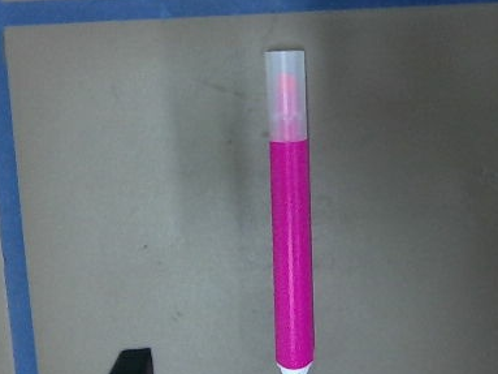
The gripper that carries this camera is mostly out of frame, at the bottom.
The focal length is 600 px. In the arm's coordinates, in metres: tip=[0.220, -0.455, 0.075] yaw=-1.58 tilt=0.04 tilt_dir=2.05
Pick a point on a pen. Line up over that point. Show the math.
Pen: at (285, 65)
Spot straight below the gripper: (324, 257)
Offset right in the image ≈ -0.015 m
Offset up in the image ≈ 0.078 m
Image right, in the arm's axes = (cos(yaw), sin(yaw)) = (cos(-1.58), sin(-1.58)) = (-0.009, -1.000)
Image up, in the arm's axes = (-sin(yaw), cos(yaw)) = (1.000, -0.009)
Move = offset right * image right + offset up * image up = -0.015 * (-0.009, -1.000) + 0.078 * (1.000, -0.009) = (0.078, 0.014) m
Target = tip + move = (0.220, -0.455) + (0.078, 0.014) = (0.298, -0.441) m
Length of the move = sqrt(0.078^2 + 0.014^2) = 0.079 m
Lined up to begin with (within 0.02 m)? 0.079 >= 0.02, so no
